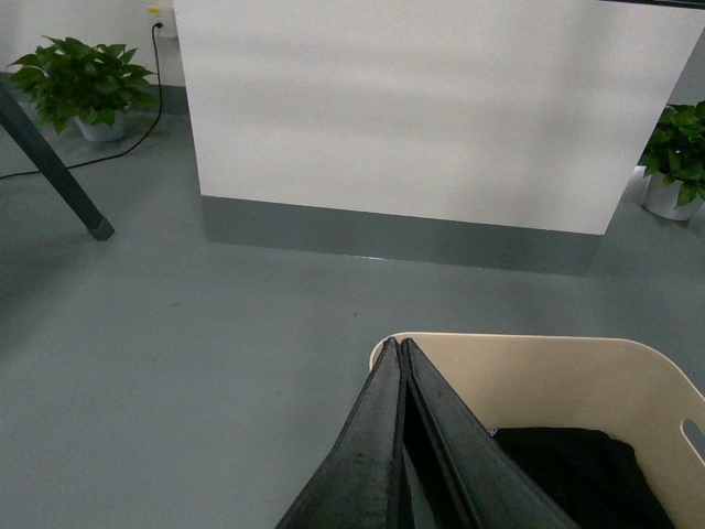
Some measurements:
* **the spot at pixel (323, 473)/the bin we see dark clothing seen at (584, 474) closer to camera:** spot at pixel (323, 473)
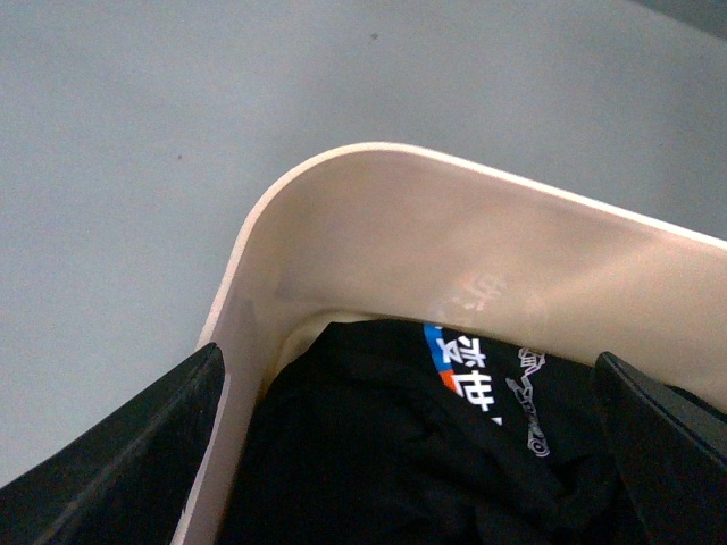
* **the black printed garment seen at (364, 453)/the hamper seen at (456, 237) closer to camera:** hamper
